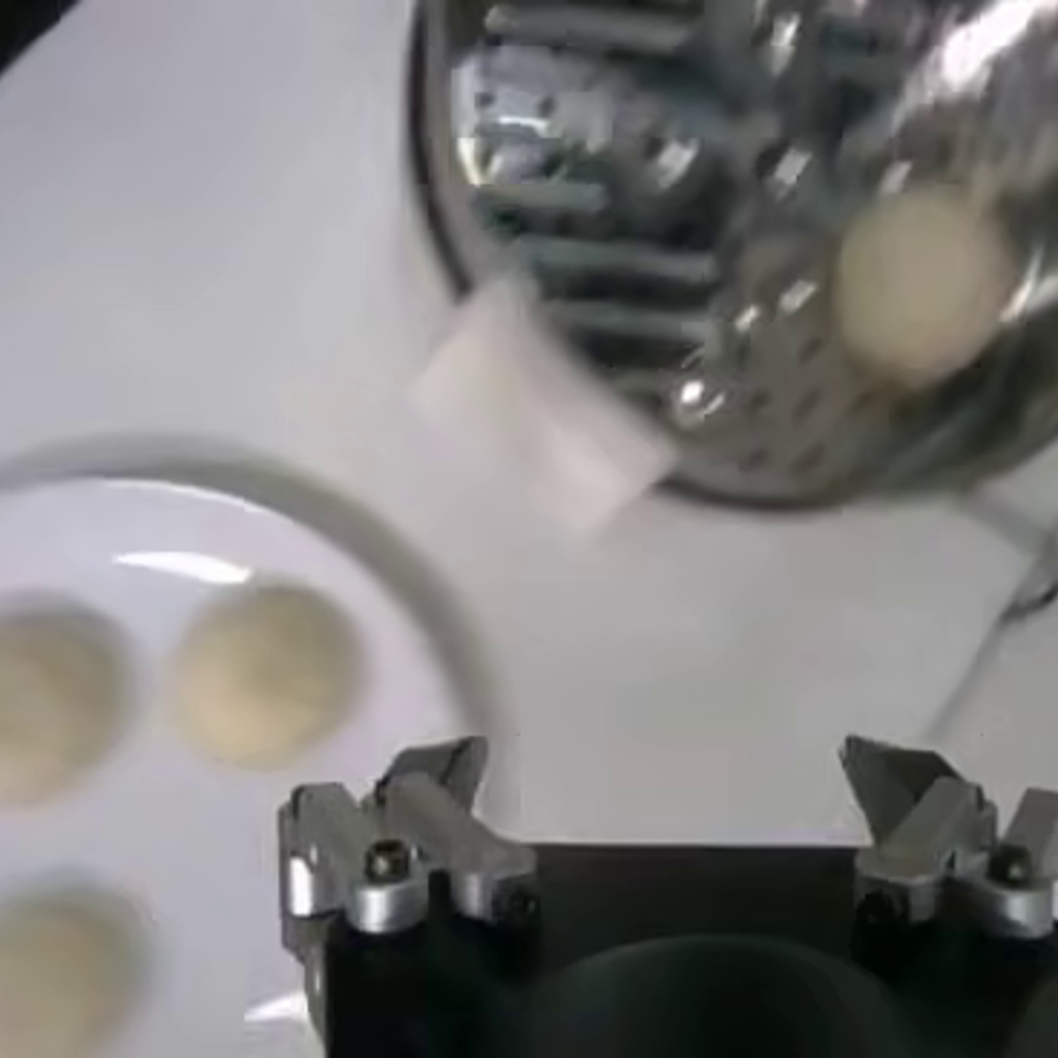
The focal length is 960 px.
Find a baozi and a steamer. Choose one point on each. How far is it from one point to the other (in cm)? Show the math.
Baozi: at (930, 280), depth ≈ 37.2 cm
Steamer: at (613, 263), depth ≈ 36.8 cm
Gap in the image plane ≈ 12.4 cm
Depth gap = 37.2 - 36.8 = 0.4 cm
Straight-line distance = √(gap in the image plane² + depth gap²) = √(12.4² + 0.4²) = 12.4 cm
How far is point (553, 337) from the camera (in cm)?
30.7
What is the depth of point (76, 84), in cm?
44.6
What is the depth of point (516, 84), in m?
0.36
